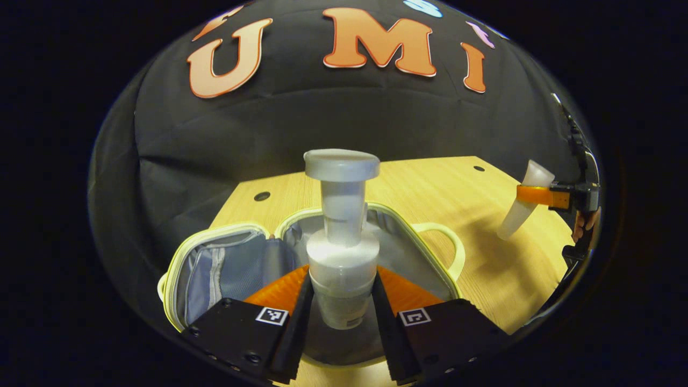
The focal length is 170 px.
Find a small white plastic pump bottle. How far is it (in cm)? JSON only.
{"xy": [342, 246], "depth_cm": 9.7}
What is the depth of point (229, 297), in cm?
19.2
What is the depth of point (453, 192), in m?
0.496
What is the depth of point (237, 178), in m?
0.578
